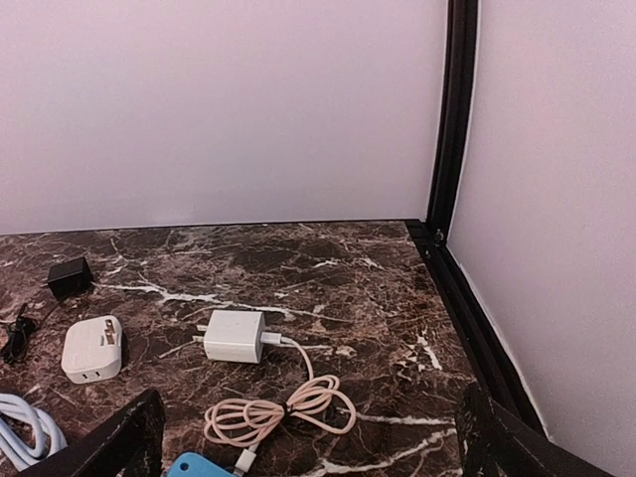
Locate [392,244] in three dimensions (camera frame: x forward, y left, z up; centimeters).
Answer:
(40.6, -10.1, -0.7)

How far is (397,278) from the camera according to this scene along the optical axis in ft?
1.157

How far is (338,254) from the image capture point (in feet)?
1.287

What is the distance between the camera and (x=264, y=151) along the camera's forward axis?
43.5cm

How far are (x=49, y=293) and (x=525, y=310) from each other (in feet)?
1.716

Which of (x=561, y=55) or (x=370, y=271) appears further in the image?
(x=370, y=271)

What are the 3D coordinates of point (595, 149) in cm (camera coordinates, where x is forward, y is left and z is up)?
(18.5, -21.4, 6.7)

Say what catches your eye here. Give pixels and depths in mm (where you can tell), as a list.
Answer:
- white charger (234, 335): 253 mm
- bundled pinkish cord (278, 411)
- small black plug (70, 276): 319 mm
- rounded white adapter (91, 350): 242 mm

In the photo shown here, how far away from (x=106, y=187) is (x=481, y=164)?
0.523 m

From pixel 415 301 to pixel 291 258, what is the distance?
14.6 centimetres

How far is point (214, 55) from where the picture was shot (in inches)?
14.37

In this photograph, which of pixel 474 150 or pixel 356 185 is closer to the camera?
pixel 474 150

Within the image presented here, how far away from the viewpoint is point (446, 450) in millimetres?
189

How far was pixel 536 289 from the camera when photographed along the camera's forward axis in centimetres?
26.2

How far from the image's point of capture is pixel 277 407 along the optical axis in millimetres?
206

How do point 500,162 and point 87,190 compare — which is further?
point 87,190

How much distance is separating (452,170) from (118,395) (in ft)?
1.508

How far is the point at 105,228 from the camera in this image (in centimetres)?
48.7
